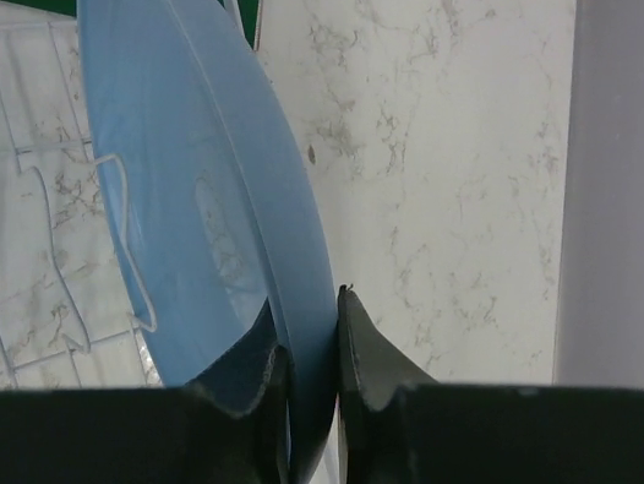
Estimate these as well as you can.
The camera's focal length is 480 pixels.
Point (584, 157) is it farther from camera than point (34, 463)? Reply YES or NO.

YES

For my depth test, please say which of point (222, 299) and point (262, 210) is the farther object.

point (222, 299)

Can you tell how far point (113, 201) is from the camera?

24.0 cm

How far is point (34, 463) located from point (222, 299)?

16.6 cm

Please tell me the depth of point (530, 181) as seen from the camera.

44.6 cm

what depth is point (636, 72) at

47.7 cm

